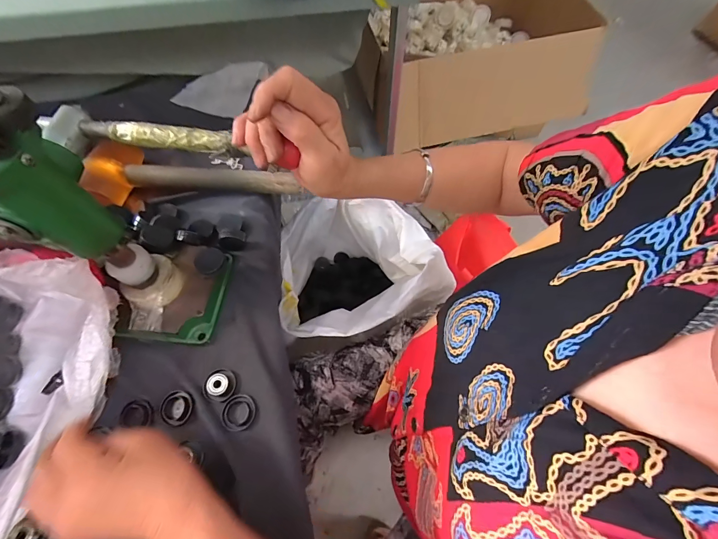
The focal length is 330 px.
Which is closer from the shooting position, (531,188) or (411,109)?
(531,188)

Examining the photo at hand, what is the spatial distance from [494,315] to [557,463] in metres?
0.113

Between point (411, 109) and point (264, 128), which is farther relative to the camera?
point (411, 109)

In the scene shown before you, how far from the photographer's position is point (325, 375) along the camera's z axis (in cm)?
43.3

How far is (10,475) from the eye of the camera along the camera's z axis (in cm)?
29.2

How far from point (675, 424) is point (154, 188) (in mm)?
567

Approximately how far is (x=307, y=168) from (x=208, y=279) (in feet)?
0.628

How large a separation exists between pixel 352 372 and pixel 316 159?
0.288 m

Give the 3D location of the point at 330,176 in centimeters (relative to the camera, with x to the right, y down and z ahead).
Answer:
(-2.5, -8.0, 28.6)

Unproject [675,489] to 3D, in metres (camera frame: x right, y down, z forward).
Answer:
(0.128, 0.089, 0.134)

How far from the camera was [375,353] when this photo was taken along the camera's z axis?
1.536 feet

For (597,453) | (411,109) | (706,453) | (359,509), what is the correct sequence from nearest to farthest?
(706,453) → (597,453) → (359,509) → (411,109)

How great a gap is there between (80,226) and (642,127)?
429 mm

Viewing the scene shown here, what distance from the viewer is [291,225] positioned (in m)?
0.656

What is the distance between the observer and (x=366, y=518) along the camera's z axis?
0.702m

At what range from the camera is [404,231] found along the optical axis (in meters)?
0.608

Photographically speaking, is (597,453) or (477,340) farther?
(477,340)

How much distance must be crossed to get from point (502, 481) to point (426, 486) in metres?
0.139

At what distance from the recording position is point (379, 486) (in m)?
0.734

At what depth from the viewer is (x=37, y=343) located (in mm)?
364

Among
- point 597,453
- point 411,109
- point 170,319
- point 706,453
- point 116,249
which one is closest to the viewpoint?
point 706,453

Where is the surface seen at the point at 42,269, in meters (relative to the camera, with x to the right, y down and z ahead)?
(-0.282, 0.000, 0.296)

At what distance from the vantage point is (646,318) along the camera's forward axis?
0.163 meters
